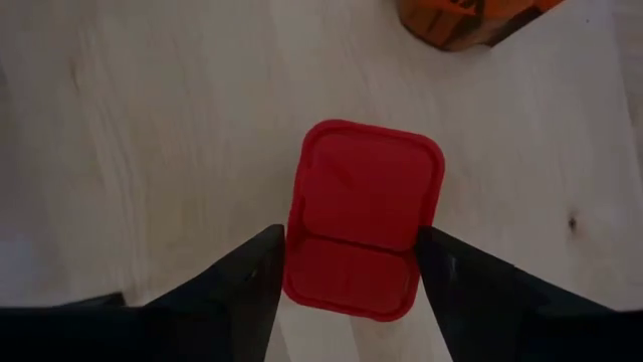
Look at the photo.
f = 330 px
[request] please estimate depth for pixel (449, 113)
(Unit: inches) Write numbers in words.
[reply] seven inches
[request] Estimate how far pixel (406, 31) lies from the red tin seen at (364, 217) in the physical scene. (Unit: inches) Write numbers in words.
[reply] five inches
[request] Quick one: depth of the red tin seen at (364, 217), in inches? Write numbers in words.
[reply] four inches
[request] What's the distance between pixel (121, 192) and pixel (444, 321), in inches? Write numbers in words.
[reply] eight inches
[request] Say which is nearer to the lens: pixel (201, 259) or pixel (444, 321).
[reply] pixel (444, 321)
